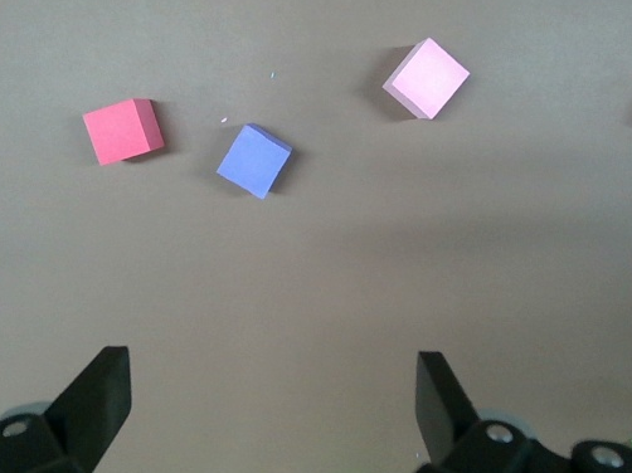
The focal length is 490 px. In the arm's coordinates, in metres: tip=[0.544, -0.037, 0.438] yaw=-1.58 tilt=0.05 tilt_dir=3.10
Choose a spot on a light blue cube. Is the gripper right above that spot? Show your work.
Light blue cube: pixel (257, 155)
Where the gripper would land: (297, 194)
Error right in the image ~ -0.040 m
Error up in the image ~ 0.053 m
Image right, in the arm's axes = (cos(yaw), sin(yaw)) = (cos(-1.58), sin(-1.58)) = (-0.009, -1.000)
Image up, in the arm's axes = (-sin(yaw), cos(yaw)) = (1.000, -0.009)
Move = error right * image right + error up * image up = -0.040 * (-0.009, -1.000) + 0.053 * (1.000, -0.009) = (0.053, 0.040) m
New position = tip + move = (0.544, -0.037) + (0.053, 0.040) = (0.597, 0.003) m
Distance to move = sqrt(0.053**2 + 0.040**2) = 0.066 m
Lined up (within 0.02 m)? 0.066 >= 0.02, so no
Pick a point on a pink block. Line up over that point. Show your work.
Pink block: pixel (428, 76)
Where the gripper would land: (297, 194)
Error right in the image ~ 0.146 m
Error up in the image ~ 0.134 m
Image right, in the arm's axes = (cos(yaw), sin(yaw)) = (cos(-1.58), sin(-1.58)) = (-0.009, -1.000)
Image up, in the arm's axes = (-sin(yaw), cos(yaw)) = (1.000, -0.009)
Move = error right * image right + error up * image up = 0.146 * (-0.009, -1.000) + 0.134 * (1.000, -0.009) = (0.133, -0.147) m
New position = tip + move = (0.544, -0.037) + (0.133, -0.147) = (0.677, -0.184) m
Distance to move = sqrt(0.133**2 + (-0.147)**2) = 0.198 m
Lined up to begin with (within 0.02 m)? 0.198 >= 0.02, so no
